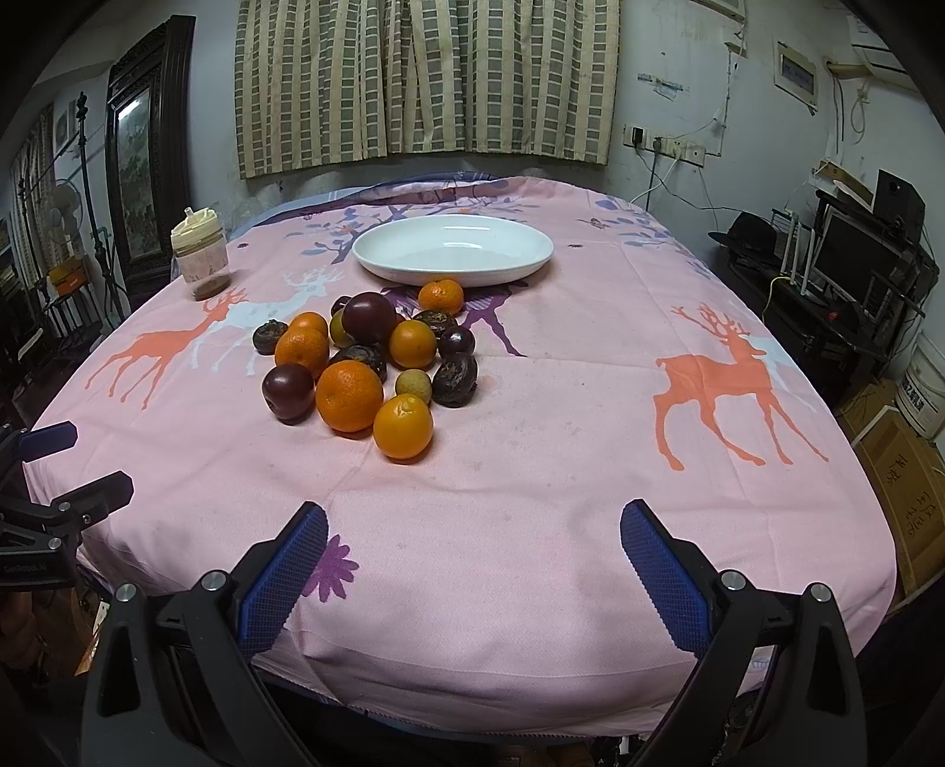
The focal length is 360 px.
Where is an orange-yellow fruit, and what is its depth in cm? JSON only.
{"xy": [444, 294], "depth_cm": 32.9}
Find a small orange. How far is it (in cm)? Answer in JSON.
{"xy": [349, 392], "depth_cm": 20.8}
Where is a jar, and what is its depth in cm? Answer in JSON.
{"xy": [198, 241], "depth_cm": 35.3}
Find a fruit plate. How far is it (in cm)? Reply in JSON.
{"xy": [477, 251], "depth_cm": 47.7}
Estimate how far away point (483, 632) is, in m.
0.132
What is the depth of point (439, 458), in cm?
21.3
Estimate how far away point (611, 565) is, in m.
0.152
